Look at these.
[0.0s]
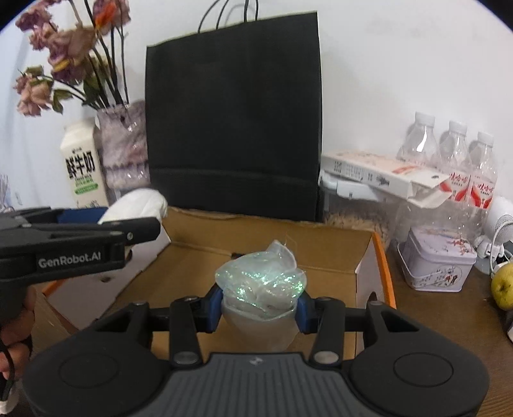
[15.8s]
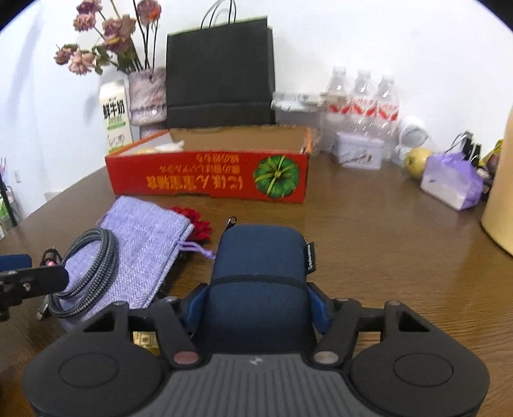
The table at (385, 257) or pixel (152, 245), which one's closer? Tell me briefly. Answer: Pixel (152, 245), it seems.
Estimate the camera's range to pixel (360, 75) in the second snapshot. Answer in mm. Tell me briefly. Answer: 444 mm.
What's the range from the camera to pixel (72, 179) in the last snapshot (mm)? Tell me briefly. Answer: Around 816 mm.
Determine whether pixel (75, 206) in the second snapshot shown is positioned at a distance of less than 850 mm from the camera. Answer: Yes.
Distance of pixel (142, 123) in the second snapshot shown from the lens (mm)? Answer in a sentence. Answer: I'd say 507 mm.
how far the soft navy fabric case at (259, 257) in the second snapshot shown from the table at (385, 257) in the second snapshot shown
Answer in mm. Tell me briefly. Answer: About 151 mm.
